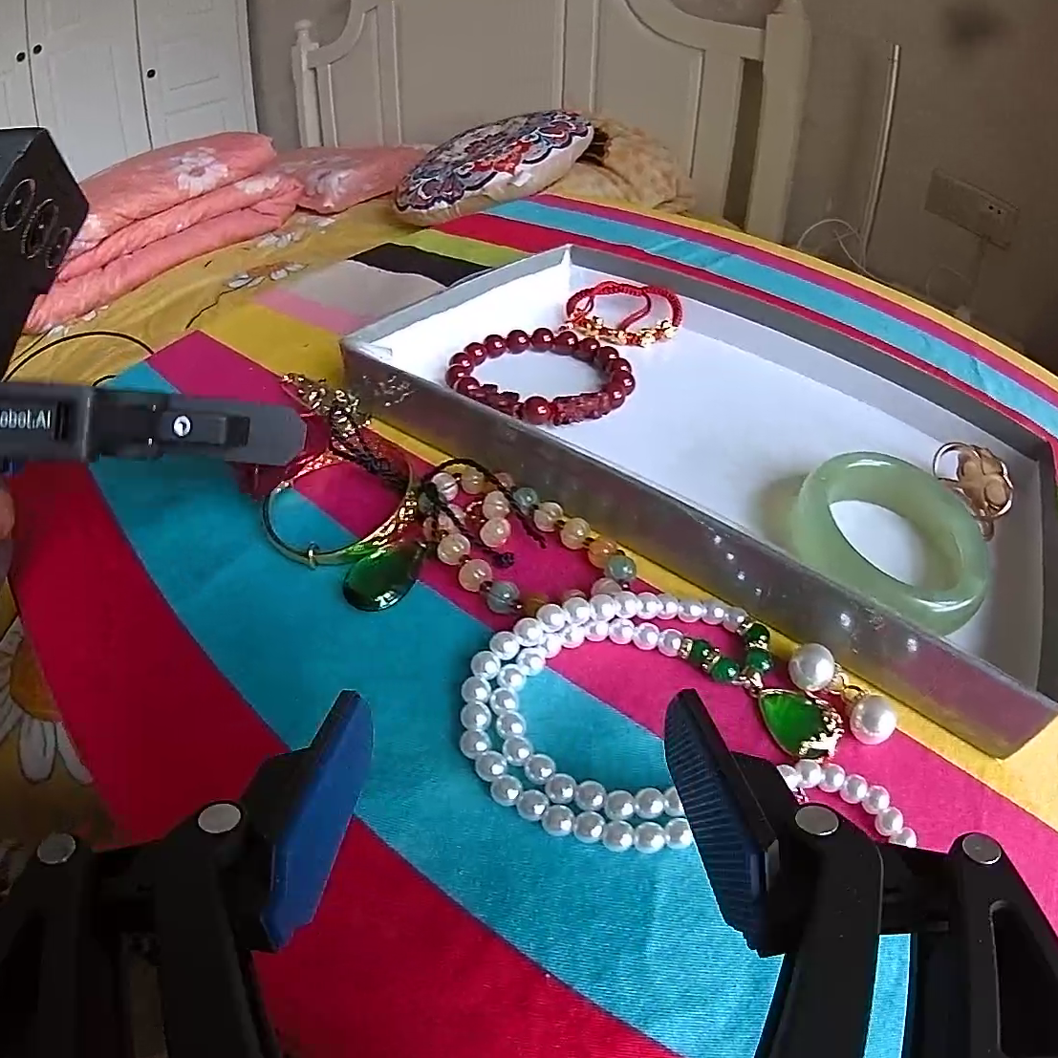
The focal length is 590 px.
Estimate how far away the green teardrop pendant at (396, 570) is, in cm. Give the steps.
Real span ≈ 2.9 cm
Edges: (347, 599), (425, 553)
Apparent span = √((425 − 347)² + (599 − 553)²) = 91 px
Distance from the camera = focal length × real span ÷ apparent span = 590 × 2.9 ÷ 91 = 18.8 cm
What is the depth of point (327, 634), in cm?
16.9
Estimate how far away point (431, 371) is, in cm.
25.9
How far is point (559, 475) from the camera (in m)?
0.186
